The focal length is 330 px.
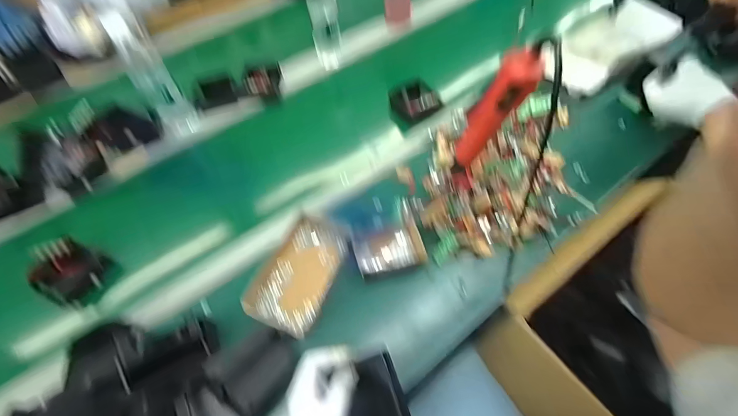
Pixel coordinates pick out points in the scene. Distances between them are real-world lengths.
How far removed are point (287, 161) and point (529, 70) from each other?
0.736m

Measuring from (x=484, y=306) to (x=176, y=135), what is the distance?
0.706 meters

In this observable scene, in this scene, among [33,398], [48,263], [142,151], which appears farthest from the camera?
[142,151]

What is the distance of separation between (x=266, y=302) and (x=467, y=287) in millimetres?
311

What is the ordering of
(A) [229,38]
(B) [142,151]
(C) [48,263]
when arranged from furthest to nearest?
(A) [229,38]
(B) [142,151]
(C) [48,263]

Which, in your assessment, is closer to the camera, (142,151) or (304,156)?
(142,151)

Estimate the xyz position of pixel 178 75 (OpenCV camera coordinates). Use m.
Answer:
(-0.546, -0.380, 0.946)

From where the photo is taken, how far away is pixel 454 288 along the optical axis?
20.26 inches

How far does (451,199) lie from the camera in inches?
21.21

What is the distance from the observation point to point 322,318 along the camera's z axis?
48.6 centimetres

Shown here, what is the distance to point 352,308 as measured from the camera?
0.504m

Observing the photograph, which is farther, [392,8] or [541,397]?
[392,8]

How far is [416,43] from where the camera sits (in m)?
0.932

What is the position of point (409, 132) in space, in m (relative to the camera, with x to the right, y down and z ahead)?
(0.090, -0.165, 0.728)

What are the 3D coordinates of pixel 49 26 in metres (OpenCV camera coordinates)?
(-0.753, -0.427, 0.779)

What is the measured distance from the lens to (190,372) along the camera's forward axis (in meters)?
0.448

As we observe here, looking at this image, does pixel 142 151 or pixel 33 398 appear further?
pixel 142 151

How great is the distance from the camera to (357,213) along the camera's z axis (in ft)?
1.895

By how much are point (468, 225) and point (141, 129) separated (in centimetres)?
67.0

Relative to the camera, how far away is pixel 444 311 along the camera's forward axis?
50.3cm

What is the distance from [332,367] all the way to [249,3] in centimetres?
106.2

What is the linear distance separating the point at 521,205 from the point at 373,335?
0.310 meters

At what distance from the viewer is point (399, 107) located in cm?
71.7
